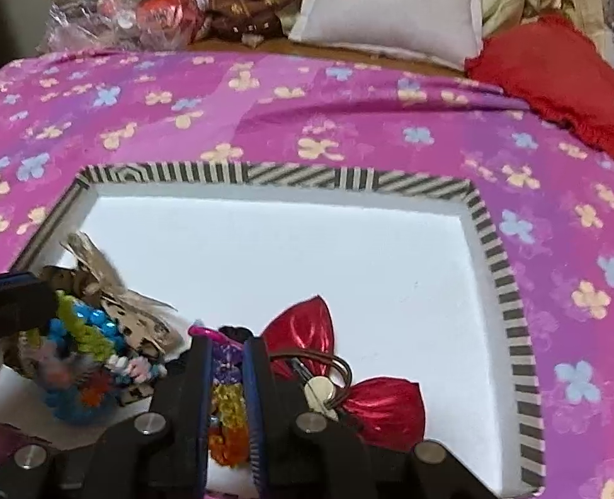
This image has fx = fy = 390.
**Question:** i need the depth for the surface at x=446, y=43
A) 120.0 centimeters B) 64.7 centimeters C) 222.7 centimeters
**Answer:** B) 64.7 centimeters

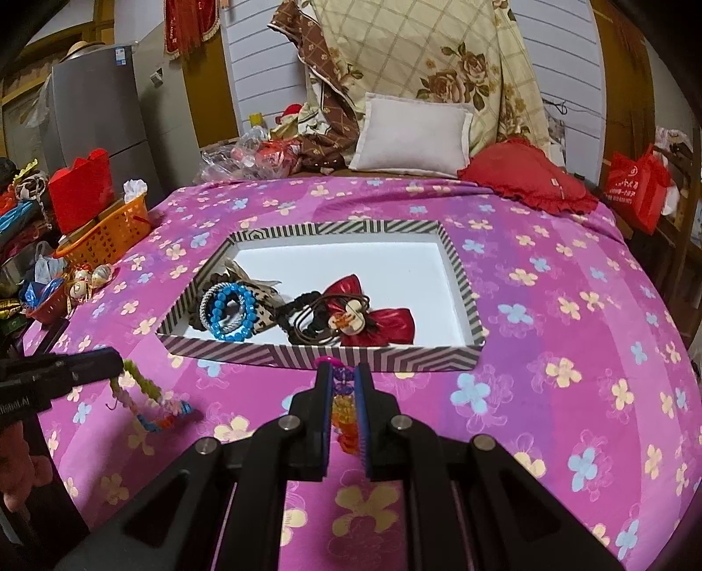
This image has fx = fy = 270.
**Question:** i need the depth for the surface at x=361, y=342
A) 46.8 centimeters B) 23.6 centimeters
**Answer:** B) 23.6 centimeters

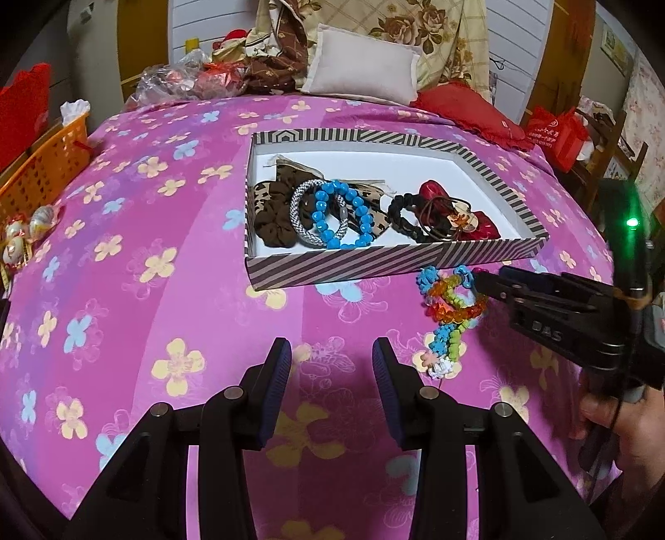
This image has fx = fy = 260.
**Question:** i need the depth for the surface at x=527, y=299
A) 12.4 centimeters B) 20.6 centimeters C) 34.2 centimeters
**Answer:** A) 12.4 centimeters

